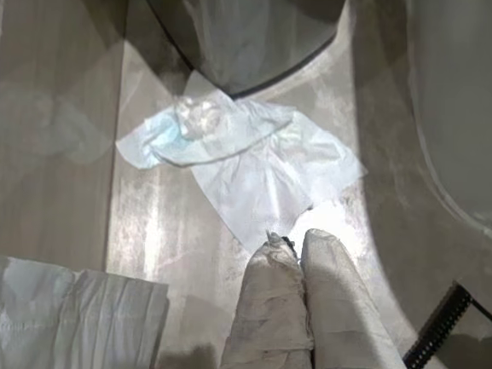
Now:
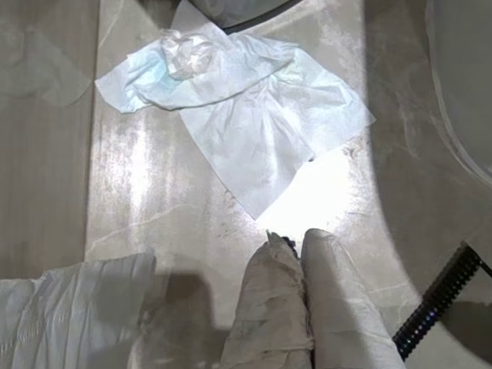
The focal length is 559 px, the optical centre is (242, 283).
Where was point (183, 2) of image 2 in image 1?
[194, 73]
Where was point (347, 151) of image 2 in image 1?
[343, 200]
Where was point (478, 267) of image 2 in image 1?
[469, 303]
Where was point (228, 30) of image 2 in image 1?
[233, 96]
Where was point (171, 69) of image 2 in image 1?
[183, 130]
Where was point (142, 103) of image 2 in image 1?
[157, 160]
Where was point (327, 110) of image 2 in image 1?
[323, 164]
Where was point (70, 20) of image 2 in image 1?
[96, 89]
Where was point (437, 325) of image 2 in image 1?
[433, 359]
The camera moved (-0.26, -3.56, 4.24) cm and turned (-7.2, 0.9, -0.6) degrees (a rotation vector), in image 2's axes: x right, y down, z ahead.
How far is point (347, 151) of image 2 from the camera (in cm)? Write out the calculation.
Same point in image 1: (343, 200)
Lens distortion: small
Corrected for the turn = (343, 200) rotated by (7.2, -0.9, 0.6) degrees = (338, 128)
Disparity in y = 128 - 151 = -23 px
Pixels from centre = 128 - 283 = -155 px
Depth = (focal length · move down - pixels from centre · move ahead) / disparity = (559 · (-3.56) - (-155) · 4.24) / (-23) = (-1990.04 - (-657.2)) / (-23) = -1332.84 / (-23) = 57.9 cm
